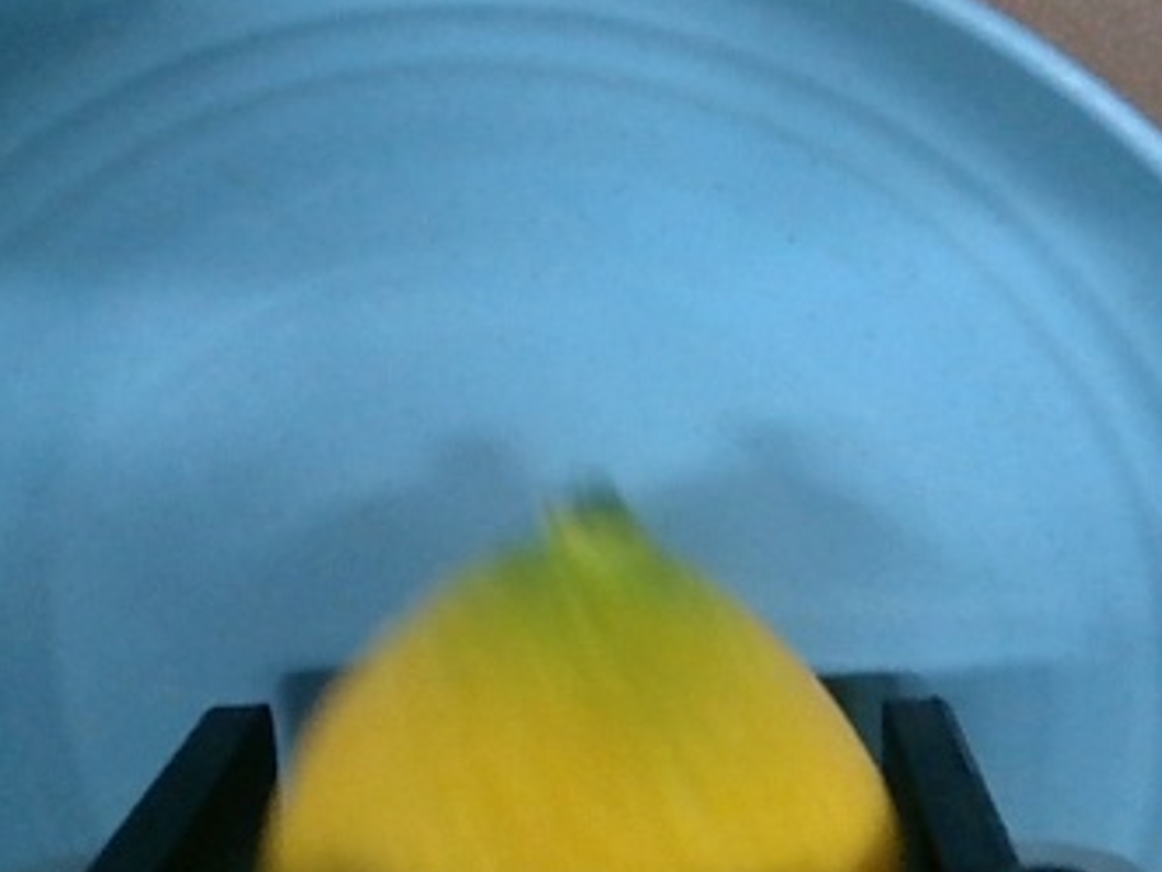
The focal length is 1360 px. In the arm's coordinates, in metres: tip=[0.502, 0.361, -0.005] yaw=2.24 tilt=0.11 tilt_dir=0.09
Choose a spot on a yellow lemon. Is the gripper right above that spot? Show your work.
Yellow lemon: pixel (579, 838)
Spot straight below the gripper: (580, 744)
Error right in the picture ≈ 0.006 m
Error up in the picture ≈ 0.024 m (measured in the arm's xy plane; from this camera angle, the point appears below the landing spot)
Picture right, in the arm's axes = (cos(yaw), sin(yaw)) = (cos(2.24), sin(2.24)) = (-0.620, 0.784)
Picture up, in the arm's axes = (-sin(yaw), cos(yaw)) = (-0.784, -0.620)
Move = error right · picture right + error up · picture up = 0.006 · (-0.620, 0.784) + 0.024 · (-0.784, -0.620) = (-0.023, -0.010) m
Target = tip + move = (0.502, 0.361) + (-0.023, -0.010) = (0.479, 0.351) m
Length of the move = √((-0.023)² + (-0.010)²) = 0.025 m
Lined up (within 0.02 m)? 0.025 ≥ 0.02, so no
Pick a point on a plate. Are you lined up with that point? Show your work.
Plate: pixel (190, 278)
Spot straight below the gripper: (580, 744)
Error right in the picture ≈ -0.039 m
Error up in the picture ≈ 0.060 m
Picture right, in the arm's axes = (cos(yaw), sin(yaw)) = (cos(2.24), sin(2.24)) = (-0.620, 0.784)
Picture up, in the arm's axes = (-sin(yaw), cos(yaw)) = (-0.784, -0.620)
Move = error right · picture right + error up · picture up = -0.039 · (-0.620, 0.784) + 0.060 · (-0.784, -0.620) = (-0.023, -0.068) m
Target = tip + move = (0.502, 0.361) + (-0.023, -0.068) = (0.479, 0.293) m
Length of the move = √((-0.023)² + (-0.068)²) = 0.072 m
Lined up (within 0.02 m)? 0.072 ≥ 0.02, so no
